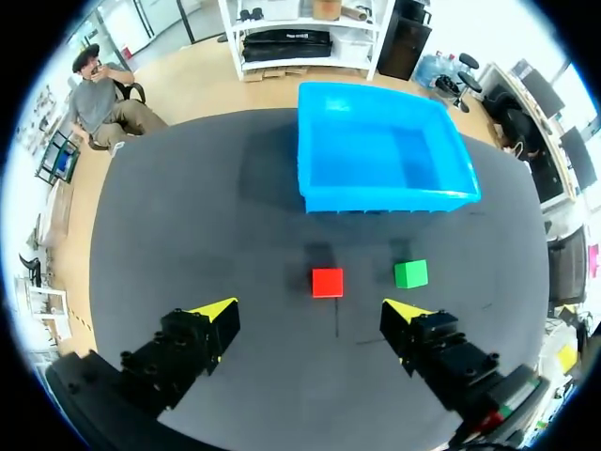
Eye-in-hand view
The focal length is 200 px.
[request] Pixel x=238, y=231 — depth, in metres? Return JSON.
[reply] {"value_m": 0.230}
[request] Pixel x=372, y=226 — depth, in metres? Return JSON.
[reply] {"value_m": 0.237}
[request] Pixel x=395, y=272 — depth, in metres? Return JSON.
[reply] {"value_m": 0.223}
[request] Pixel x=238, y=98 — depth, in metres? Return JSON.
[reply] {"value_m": 1.216}
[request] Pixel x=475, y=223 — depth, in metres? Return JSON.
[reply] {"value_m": 0.244}
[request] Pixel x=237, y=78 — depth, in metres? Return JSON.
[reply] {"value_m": 1.283}
